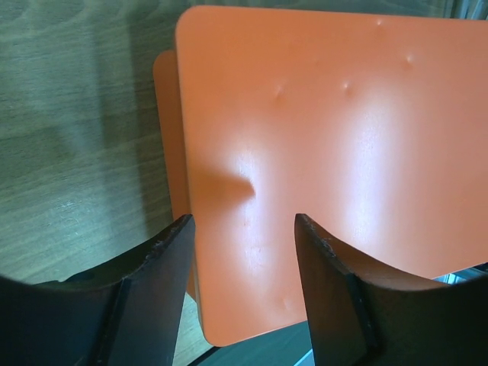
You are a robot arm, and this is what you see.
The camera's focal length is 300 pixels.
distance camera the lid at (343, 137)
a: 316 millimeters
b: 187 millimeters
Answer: b
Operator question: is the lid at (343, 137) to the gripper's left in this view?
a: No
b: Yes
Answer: a
